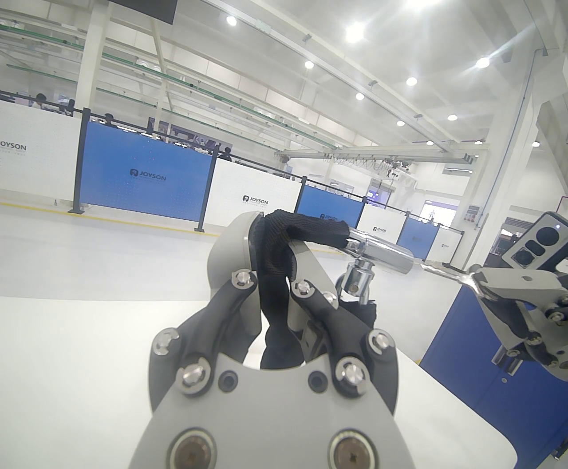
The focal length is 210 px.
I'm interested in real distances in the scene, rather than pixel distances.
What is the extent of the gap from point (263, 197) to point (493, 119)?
16.776ft

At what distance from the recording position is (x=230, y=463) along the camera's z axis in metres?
0.04

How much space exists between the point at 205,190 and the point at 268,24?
308.3 cm

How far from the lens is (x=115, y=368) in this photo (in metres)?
0.33

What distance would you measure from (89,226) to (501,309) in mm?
2948

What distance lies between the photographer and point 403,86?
437.8 cm

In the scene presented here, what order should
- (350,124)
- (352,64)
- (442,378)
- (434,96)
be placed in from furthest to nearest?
(350,124) → (434,96) → (352,64) → (442,378)

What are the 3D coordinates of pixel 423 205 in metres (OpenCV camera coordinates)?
(4.309, -0.848, 6.050)

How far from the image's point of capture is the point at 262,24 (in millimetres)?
3353

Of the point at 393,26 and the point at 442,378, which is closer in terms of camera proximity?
the point at 442,378

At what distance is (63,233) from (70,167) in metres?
0.91

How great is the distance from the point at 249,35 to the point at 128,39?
2.53 m

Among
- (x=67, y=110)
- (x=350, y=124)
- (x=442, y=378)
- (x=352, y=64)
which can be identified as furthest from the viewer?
(x=350, y=124)

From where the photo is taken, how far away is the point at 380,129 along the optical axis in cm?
613.3

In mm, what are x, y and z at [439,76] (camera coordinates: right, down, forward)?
(3264, -3160, 3931)

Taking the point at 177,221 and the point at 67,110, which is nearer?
the point at 67,110

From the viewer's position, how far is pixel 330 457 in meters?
0.05

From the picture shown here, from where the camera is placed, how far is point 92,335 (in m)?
0.37

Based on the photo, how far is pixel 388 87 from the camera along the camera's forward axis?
13.759 ft

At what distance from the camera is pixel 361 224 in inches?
160.16

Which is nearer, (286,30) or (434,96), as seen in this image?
(286,30)

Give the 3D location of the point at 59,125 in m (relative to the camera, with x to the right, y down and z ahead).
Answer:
(-2.338, -1.183, 2.100)

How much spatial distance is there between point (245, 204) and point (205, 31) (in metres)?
3.95
